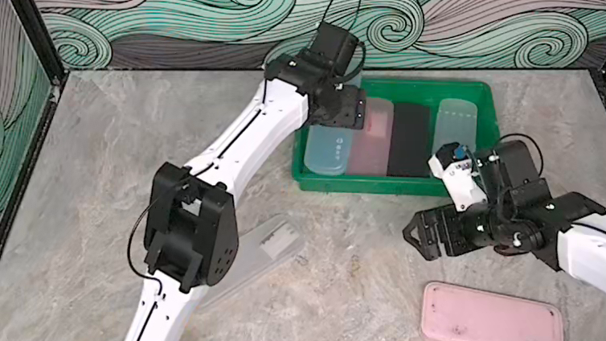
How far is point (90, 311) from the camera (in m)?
0.902
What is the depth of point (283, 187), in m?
1.054
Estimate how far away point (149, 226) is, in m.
0.652
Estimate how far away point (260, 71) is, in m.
1.246
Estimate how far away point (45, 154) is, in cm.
109.5
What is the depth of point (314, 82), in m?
0.747
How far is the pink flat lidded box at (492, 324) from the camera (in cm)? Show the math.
True size ≈ 21.4 cm
Edges: (418, 310), (566, 337)
Size in the image = sqrt((566 - 418)^2 + (337 - 310)^2) = 150 px
Focal length ≈ 580 px
Distance = focal length * true size / size in the image = 580 * 21.4 / 150 = 82.7 cm
